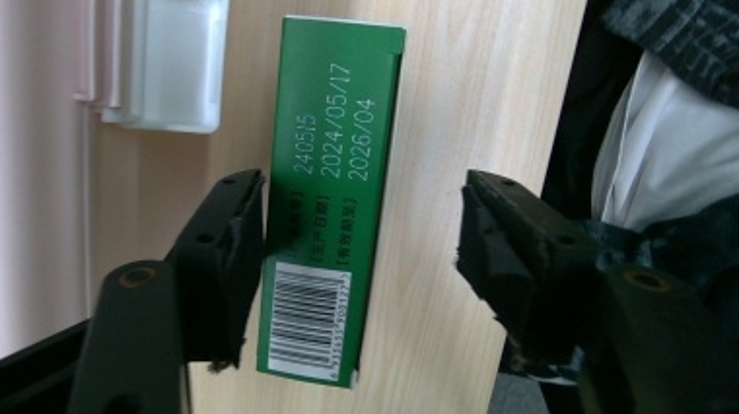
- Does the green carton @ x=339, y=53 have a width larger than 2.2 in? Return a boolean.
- False
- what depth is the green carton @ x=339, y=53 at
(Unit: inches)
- Somewhere near 3 in.
